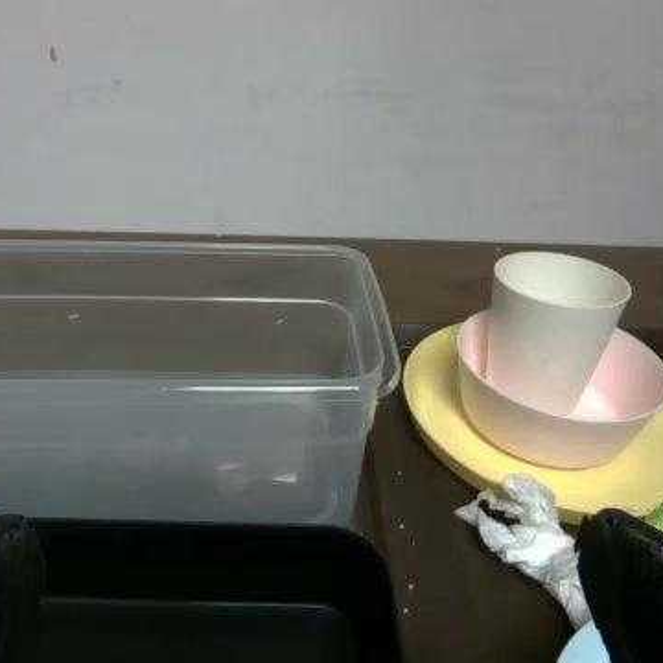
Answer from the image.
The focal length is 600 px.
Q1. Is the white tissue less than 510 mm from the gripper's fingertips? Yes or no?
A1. Yes

